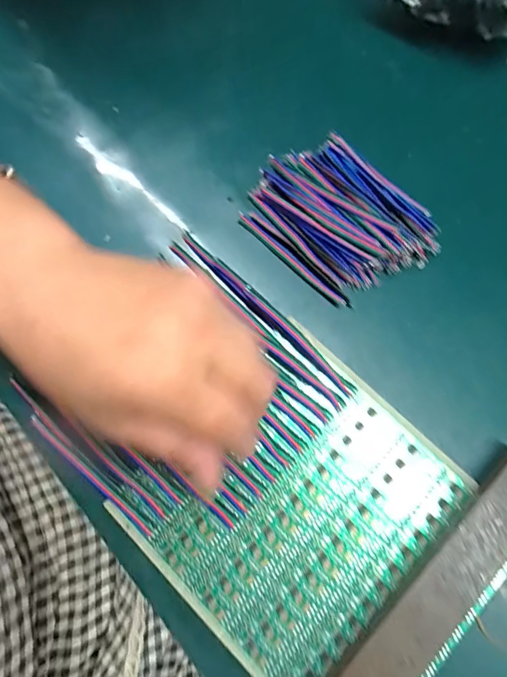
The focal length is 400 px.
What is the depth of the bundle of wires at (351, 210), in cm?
28.2
